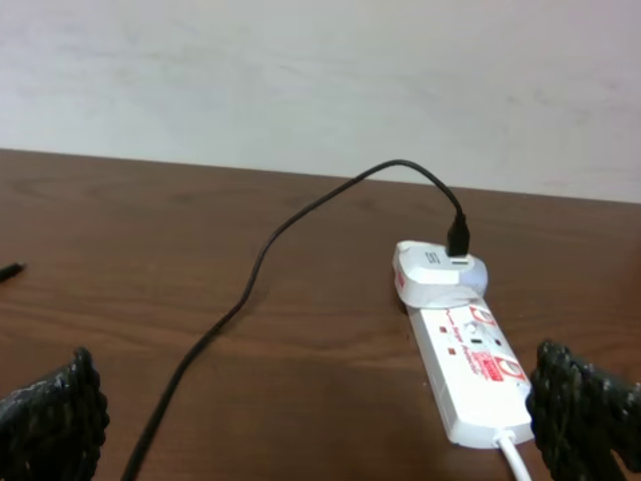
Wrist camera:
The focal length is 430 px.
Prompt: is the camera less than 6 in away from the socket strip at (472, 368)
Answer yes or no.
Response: no

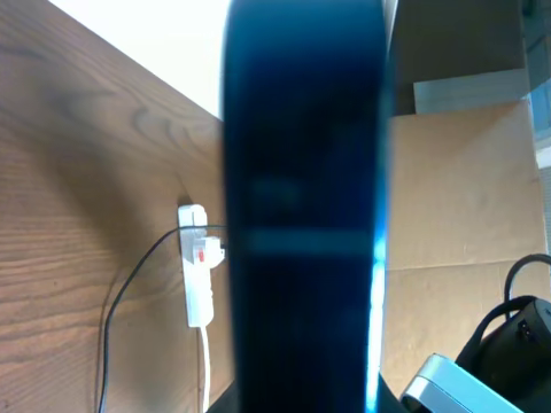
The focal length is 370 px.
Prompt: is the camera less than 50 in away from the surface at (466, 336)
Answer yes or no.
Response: yes

